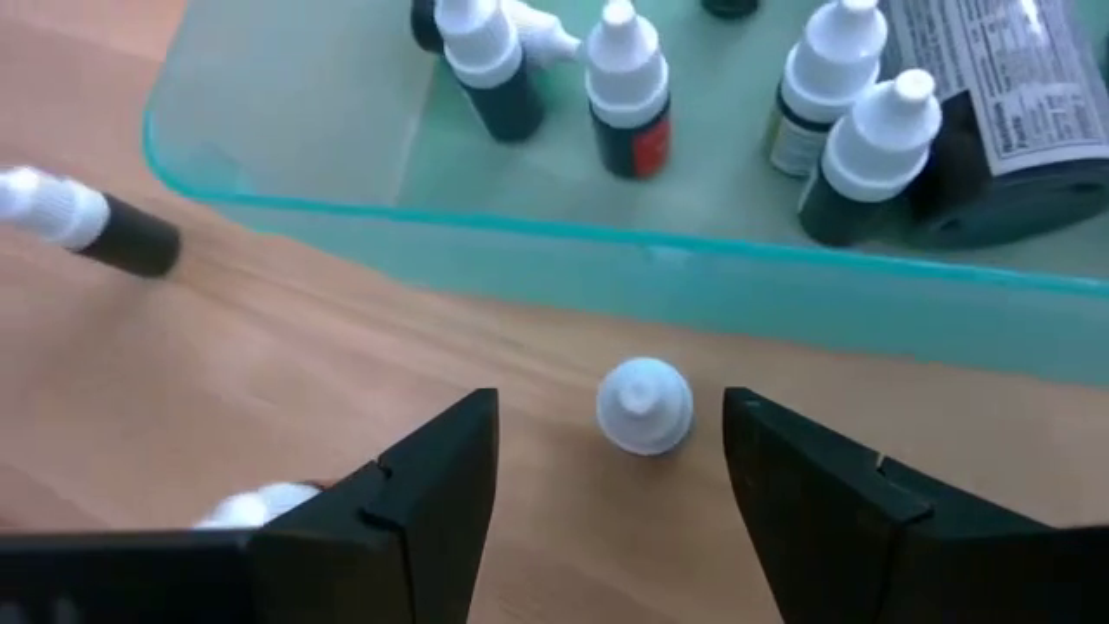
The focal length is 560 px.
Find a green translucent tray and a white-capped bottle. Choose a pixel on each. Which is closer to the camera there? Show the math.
Green translucent tray: at (314, 130), depth: about 13.4 cm
White-capped bottle: at (626, 61), depth: about 10.9 cm
Comparison: 10.9 < 13.4
Closer: white-capped bottle
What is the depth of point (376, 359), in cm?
15.0
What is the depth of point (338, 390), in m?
0.15
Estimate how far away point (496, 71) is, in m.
0.13
